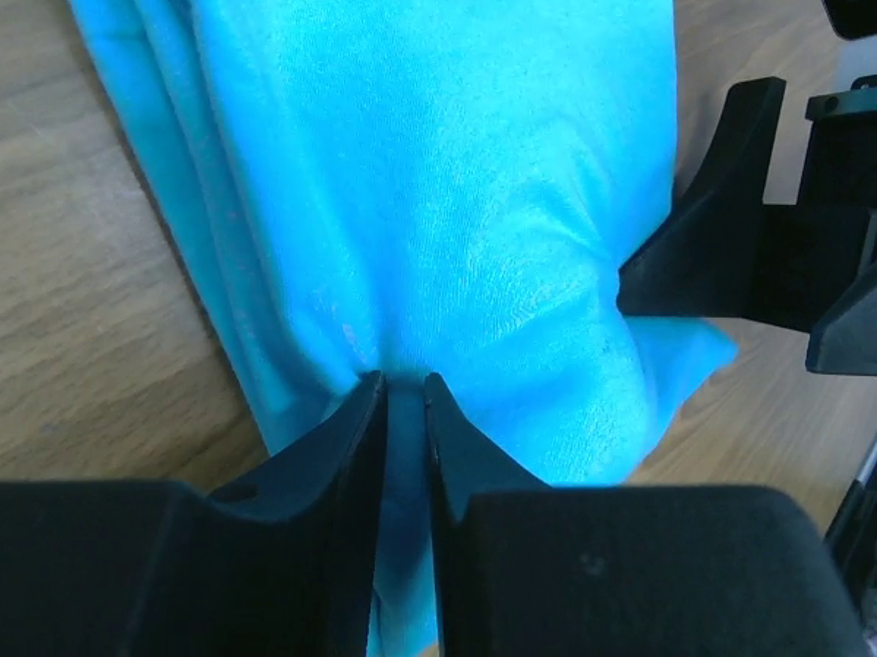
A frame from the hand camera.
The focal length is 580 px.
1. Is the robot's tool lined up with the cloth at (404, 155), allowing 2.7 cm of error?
No
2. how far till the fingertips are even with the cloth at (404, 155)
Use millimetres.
39 mm
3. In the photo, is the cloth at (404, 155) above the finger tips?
Yes
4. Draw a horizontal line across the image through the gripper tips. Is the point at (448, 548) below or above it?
Below
